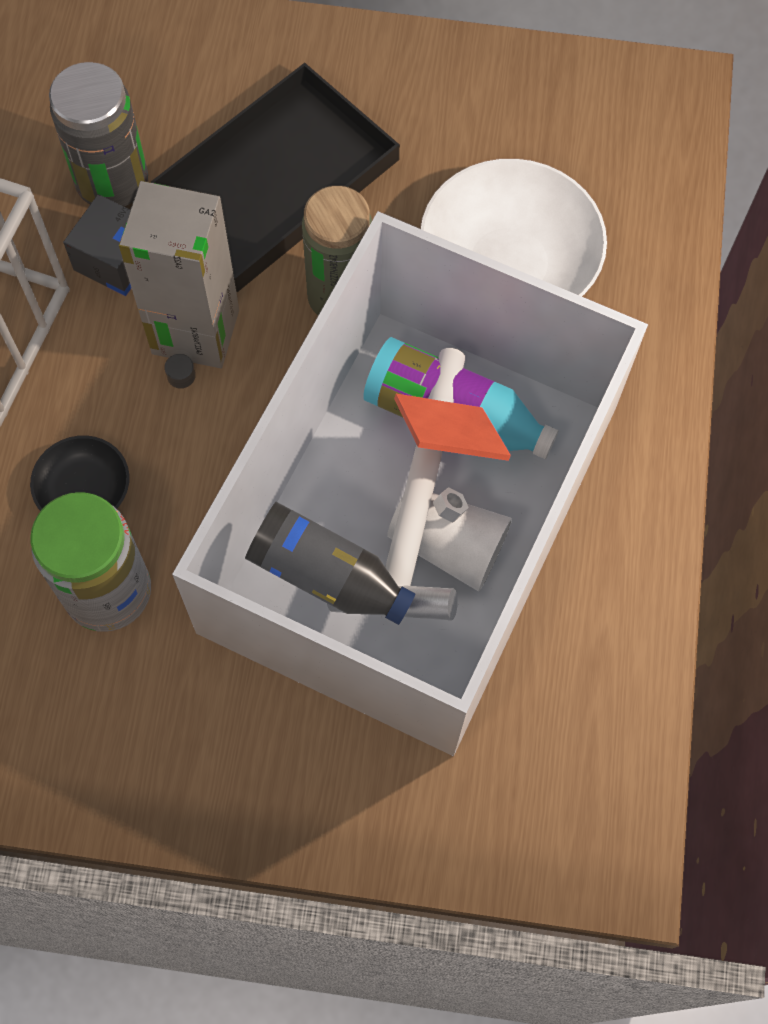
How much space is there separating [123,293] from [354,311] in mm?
261

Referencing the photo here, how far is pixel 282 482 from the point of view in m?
1.323

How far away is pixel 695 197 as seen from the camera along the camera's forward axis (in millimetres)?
1468

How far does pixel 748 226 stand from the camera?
180.1 cm

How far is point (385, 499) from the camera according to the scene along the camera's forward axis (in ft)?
4.394

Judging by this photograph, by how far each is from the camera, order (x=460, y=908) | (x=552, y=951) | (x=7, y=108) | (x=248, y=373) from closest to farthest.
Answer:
(x=552, y=951)
(x=460, y=908)
(x=248, y=373)
(x=7, y=108)

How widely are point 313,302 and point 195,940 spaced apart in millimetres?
611

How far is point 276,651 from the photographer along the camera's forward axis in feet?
3.963

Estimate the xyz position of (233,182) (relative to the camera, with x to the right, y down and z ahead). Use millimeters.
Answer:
(-156, -342, 1465)

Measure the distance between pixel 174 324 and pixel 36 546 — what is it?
276mm

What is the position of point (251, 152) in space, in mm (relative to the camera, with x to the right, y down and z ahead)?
(-139, -377, 1478)

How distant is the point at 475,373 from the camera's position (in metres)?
1.331

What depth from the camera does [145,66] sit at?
1520 millimetres

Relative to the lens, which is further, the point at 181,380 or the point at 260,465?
the point at 181,380

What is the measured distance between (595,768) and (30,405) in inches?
25.15

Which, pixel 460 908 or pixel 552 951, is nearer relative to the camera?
pixel 552 951

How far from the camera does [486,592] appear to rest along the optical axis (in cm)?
130.7
